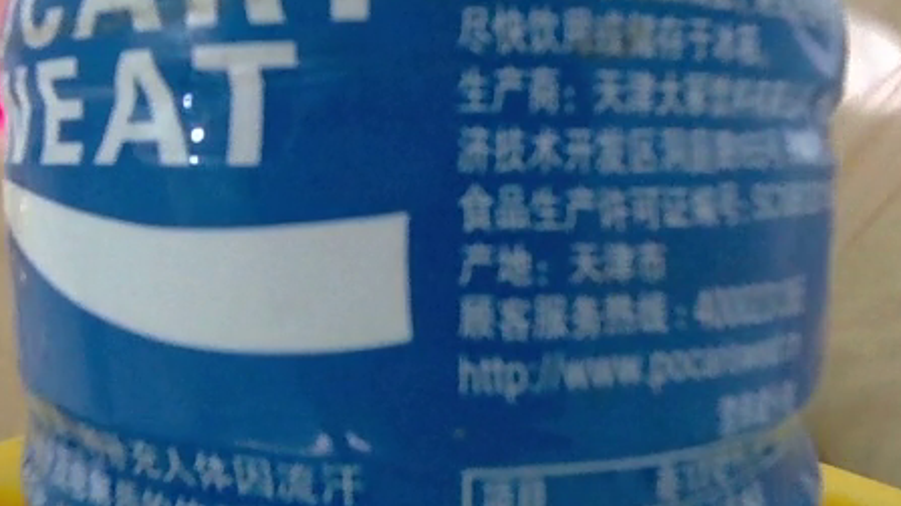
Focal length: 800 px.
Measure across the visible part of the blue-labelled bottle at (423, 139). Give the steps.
Physical size ≈ 6.8 cm
Opposite edges: (9, 139), (829, 139)
Size in the image = 829 - 9 = 820 px
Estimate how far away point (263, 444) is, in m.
0.049
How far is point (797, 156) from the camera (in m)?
0.063
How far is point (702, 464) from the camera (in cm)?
5.4
